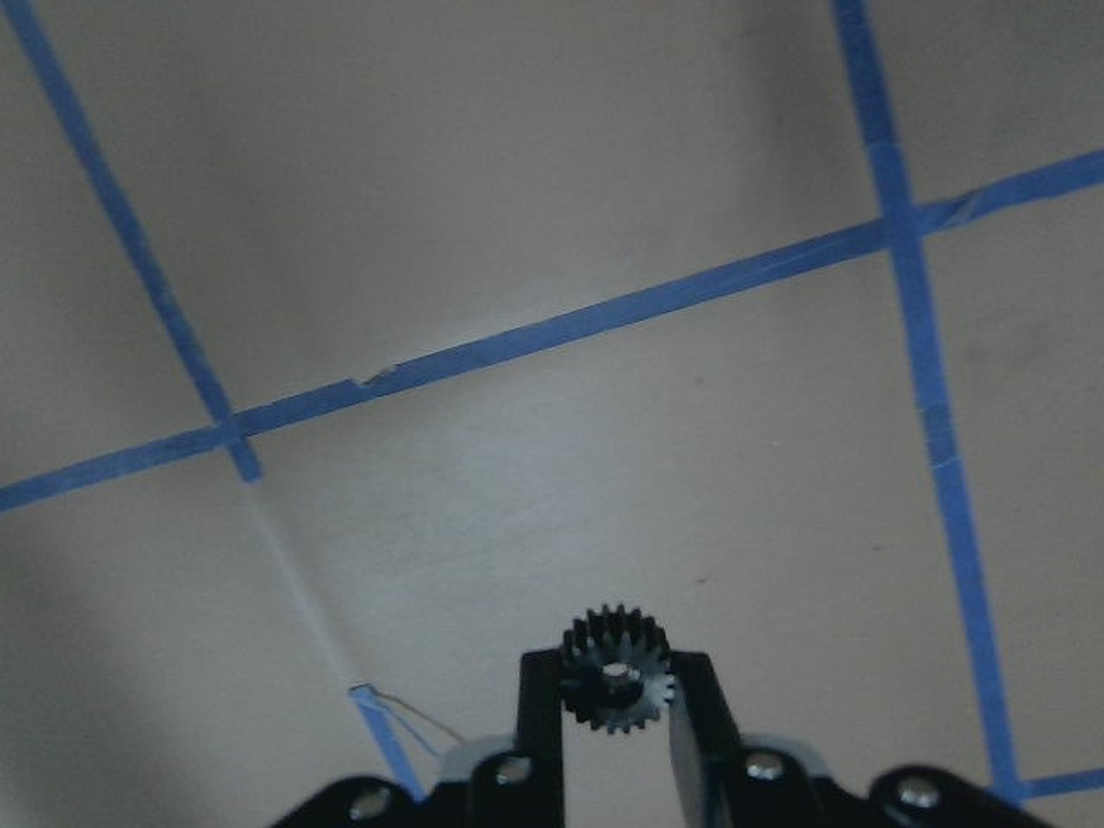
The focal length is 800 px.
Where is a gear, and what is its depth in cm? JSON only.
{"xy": [618, 682], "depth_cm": 14.7}
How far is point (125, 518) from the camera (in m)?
0.324
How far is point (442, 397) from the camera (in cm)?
29.0
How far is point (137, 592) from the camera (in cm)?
33.7
